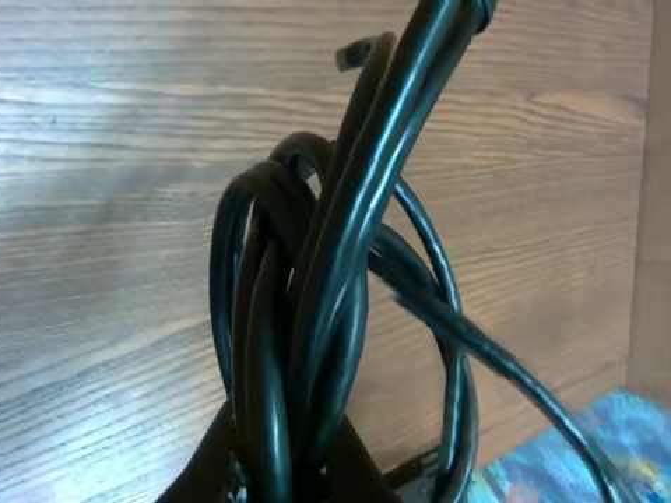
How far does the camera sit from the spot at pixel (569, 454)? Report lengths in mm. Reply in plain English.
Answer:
Roughly 840 millimetres from the viewpoint.
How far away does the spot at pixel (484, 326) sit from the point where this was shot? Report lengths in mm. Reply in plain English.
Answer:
Depth: 521 millimetres.
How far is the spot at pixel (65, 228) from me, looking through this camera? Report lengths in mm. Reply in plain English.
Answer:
Approximately 269 millimetres.
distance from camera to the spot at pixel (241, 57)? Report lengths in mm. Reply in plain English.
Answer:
Looks like 322 millimetres.
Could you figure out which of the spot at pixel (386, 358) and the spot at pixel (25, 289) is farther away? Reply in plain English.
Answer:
The spot at pixel (386, 358) is deeper.
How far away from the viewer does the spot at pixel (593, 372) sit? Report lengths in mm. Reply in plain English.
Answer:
Estimated at 676 millimetres.
